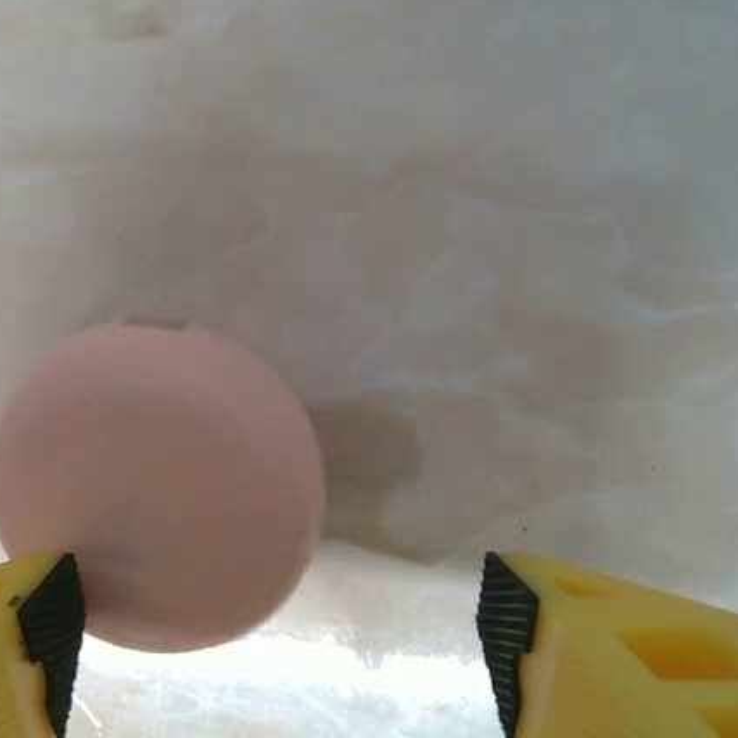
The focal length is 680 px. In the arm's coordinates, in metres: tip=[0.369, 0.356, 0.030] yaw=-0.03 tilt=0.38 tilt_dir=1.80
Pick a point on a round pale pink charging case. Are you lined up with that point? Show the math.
Round pale pink charging case: at (158, 453)
Spot straight below the gripper: (283, 587)
Offset right in the picture ≈ -0.017 m
Offset up in the picture ≈ 0.020 m
Picture right, in the arm's axes = (cos(yaw), sin(yaw)) = (cos(-0.03), sin(-0.03)) = (1.000, -0.030)
Picture up, in the arm's axes = (-sin(yaw), cos(yaw)) = (0.030, 1.000)
Move = offset right × picture right + offset up × picture up = -0.017 × (1.000, -0.030) + 0.020 × (0.030, 1.000) = (-0.016, 0.021) m
Target = tip + move = (0.369, 0.356) + (-0.016, 0.021) = (0.353, 0.377) m
Length of the move = √((-0.016)² + 0.021²) = 0.026 m
Lined up (within 0.02 m)? 0.026 ≥ 0.02, so no
